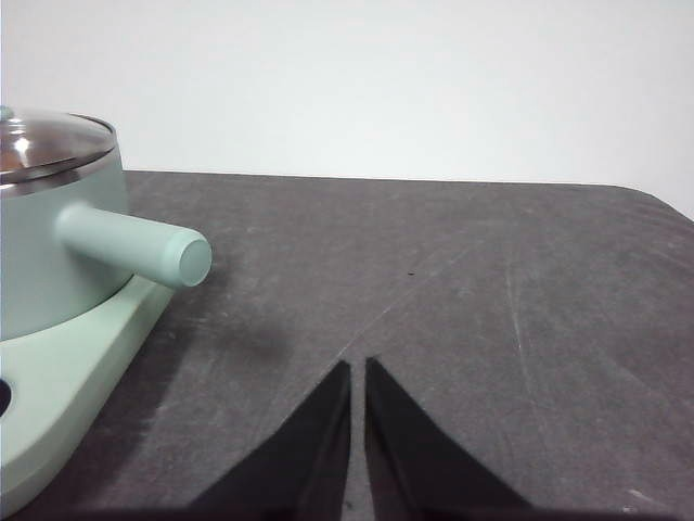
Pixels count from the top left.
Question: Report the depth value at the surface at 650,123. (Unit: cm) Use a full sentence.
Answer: In this image, the depth of the surface at 650,123 is roughly 68.2 cm.

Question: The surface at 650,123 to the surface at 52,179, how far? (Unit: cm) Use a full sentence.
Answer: The surface at 650,123 and the surface at 52,179 are 72.4 cm apart.

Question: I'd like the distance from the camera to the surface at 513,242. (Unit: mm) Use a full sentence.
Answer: The range from the camera to the surface at 513,242 is 546 mm.

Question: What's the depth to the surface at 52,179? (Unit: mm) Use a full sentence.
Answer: The surface at 52,179 is at a depth of 259 mm.

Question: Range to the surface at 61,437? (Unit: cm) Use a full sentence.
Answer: The surface at 61,437 has a depth from the camera of 22.7 cm.

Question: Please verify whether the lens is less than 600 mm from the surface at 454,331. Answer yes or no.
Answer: Yes.

